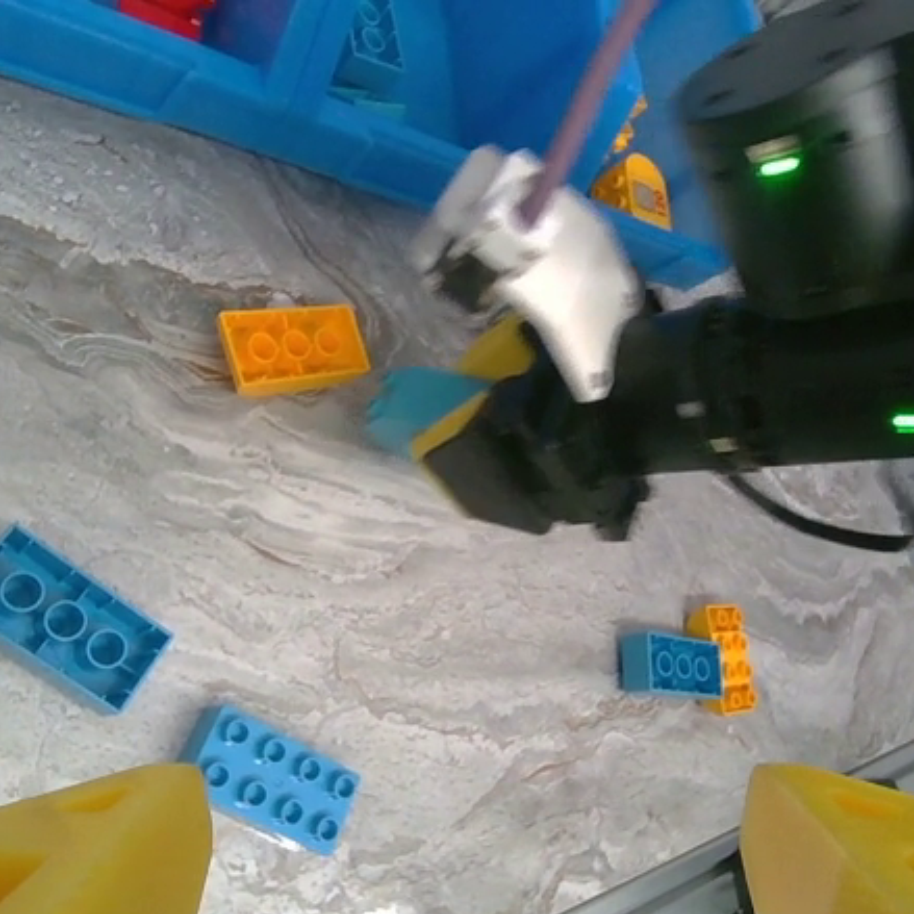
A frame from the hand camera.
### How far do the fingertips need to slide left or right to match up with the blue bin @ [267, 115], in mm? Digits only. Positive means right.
-85

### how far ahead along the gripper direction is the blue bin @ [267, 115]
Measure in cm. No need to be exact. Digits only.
30

